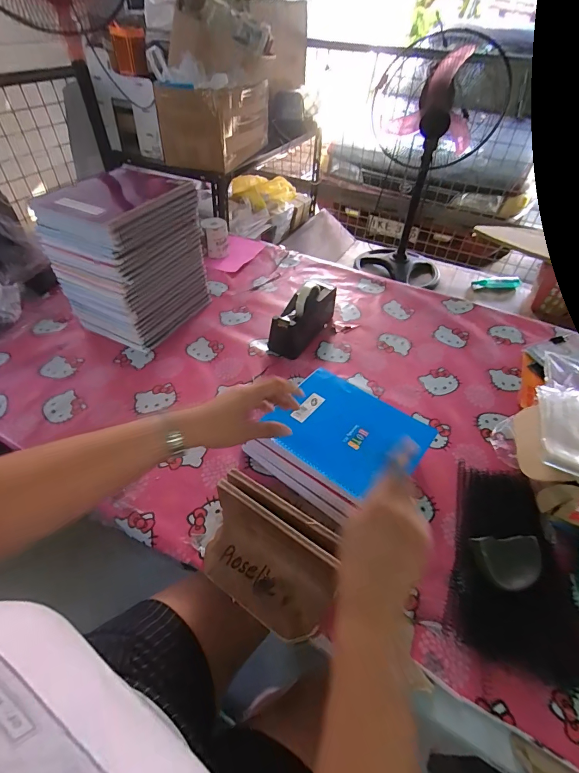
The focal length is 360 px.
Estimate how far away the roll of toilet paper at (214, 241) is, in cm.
112.6
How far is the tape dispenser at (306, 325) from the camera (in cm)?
87.2
